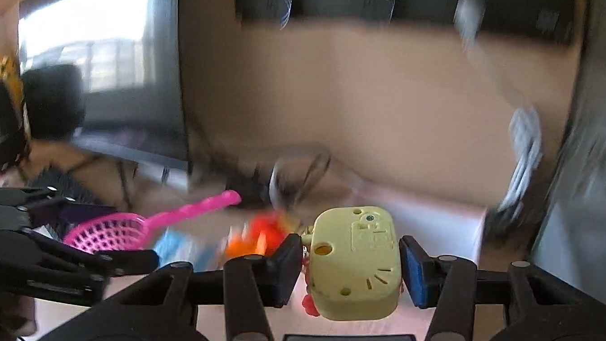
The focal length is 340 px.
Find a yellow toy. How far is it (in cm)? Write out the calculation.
Position in the image: (353, 270)
Opposite edges: (308, 265), (400, 262)
Size in pixels = √((400 − 308)² + (265 − 262)²) = 92 px
Physical size ≈ 3.4 cm
Depth = focal length × physical size / size in pixels = 340 × 3.4 / 92 = 12.6 cm
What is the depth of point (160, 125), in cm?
48.3
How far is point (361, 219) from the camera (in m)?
0.135
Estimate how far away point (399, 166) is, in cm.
52.8
